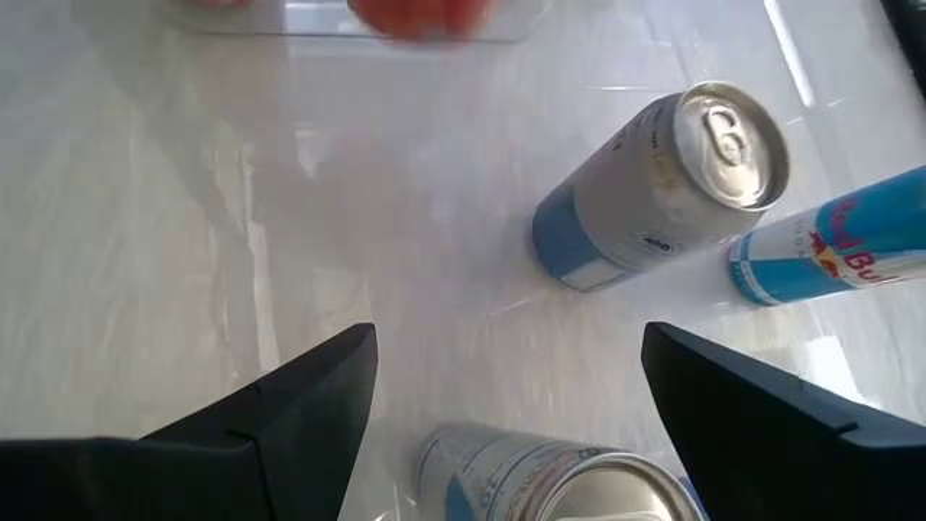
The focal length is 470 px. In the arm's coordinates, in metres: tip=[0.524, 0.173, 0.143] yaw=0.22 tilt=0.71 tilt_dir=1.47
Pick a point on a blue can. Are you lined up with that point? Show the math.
Blue can: pixel (850, 245)
Going straight down, the gripper lands at: (420, 378)
Offset right in the image ≈ 0.210 m
Offset up in the image ≈ 0.066 m
Image right, in the arm's axes = (cos(yaw), sin(yaw)) = (cos(0.22), sin(0.22)) = (0.976, 0.218)
Image up, in the arm's axes = (-sin(yaw), cos(yaw)) = (-0.218, 0.976)
Move = offset right * image right + offset up * image up = 0.210 * (0.976, 0.218) + 0.066 * (-0.218, 0.976) = (0.191, 0.110) m
New position = tip + move = (0.524, 0.173) + (0.191, 0.110) = (0.715, 0.283) m
Length of the move = sqrt(0.191^2 + 0.110^2) = 0.220 m
Lined up (within 0.02 m)? 0.220 >= 0.02, so no
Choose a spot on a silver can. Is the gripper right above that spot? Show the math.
Silver can: pixel (680, 183)
Going straight down, the gripper lands at: (420, 378)
Offset right in the image ≈ 0.075 m
Offset up in the image ≈ 0.063 m
Image right, in the arm's axes = (cos(yaw), sin(yaw)) = (cos(0.22), sin(0.22)) = (0.976, 0.218)
Image up, in the arm's axes = (-sin(yaw), cos(yaw)) = (-0.218, 0.976)
Move = offset right * image right + offset up * image up = 0.075 * (0.976, 0.218) + 0.063 * (-0.218, 0.976) = (0.059, 0.078) m
New position = tip + move = (0.524, 0.173) + (0.059, 0.078) = (0.583, 0.251) m
Length of the move = sqrt(0.059^2 + 0.078^2) = 0.098 m
Lined up (within 0.02 m)? 0.098 >= 0.02, so no
